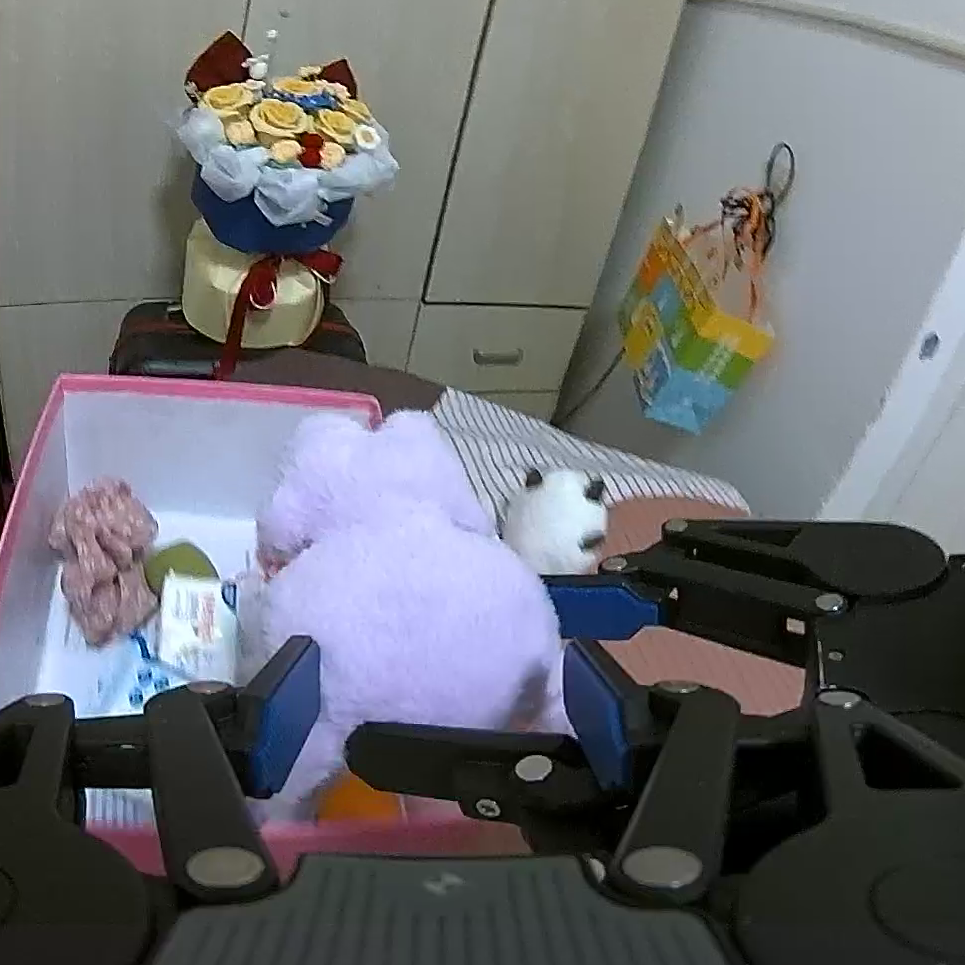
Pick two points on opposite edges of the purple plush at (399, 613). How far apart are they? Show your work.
Physical size ≈ 6.9 cm
Endpoints: (261, 618), (553, 609)
Size in the image = √((553 − 261)² + (618 − 609)²) = 292 px
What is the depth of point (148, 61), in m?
0.831
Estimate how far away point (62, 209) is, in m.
0.914
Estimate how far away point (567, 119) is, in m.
1.109
